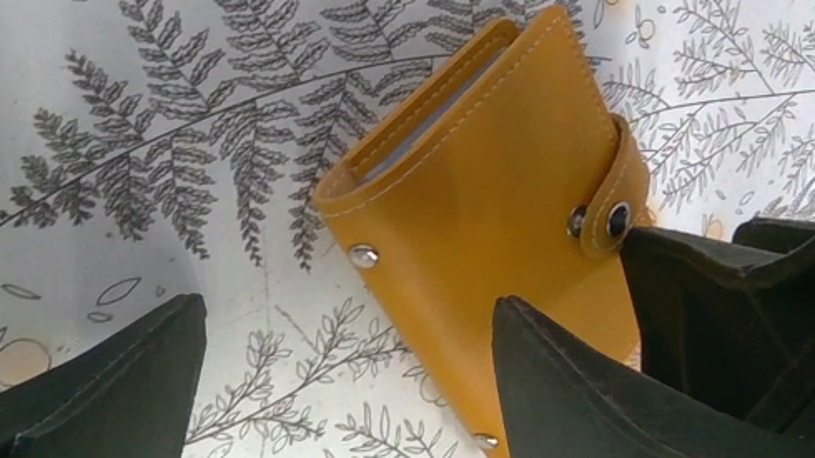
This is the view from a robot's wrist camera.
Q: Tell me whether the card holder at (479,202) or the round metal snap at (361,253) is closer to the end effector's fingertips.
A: the round metal snap
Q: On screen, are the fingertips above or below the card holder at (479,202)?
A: below
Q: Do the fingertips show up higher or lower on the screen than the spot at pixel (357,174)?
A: lower
